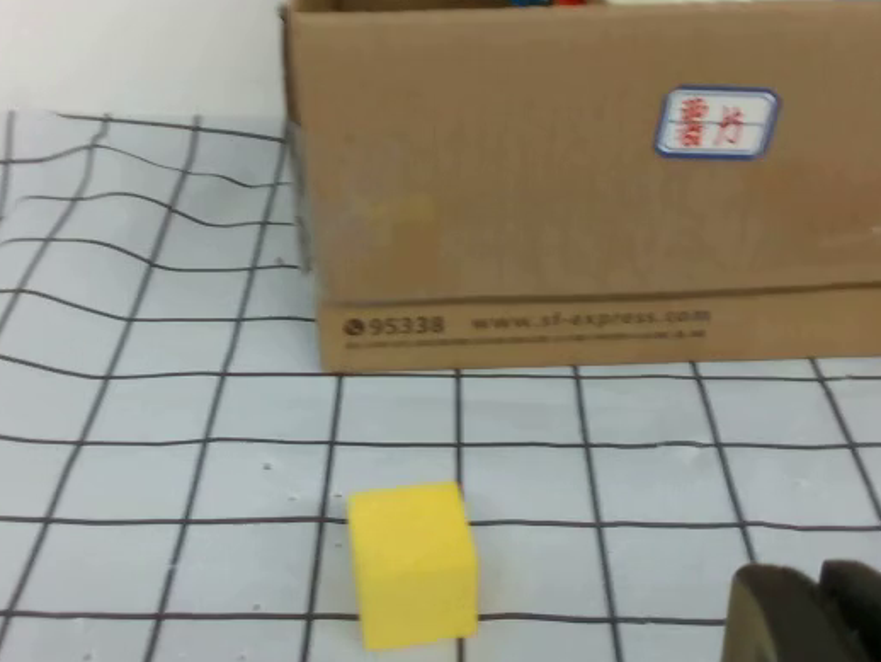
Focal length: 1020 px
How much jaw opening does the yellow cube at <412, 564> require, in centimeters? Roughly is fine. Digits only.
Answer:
4
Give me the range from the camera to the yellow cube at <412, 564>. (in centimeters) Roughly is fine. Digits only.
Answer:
31
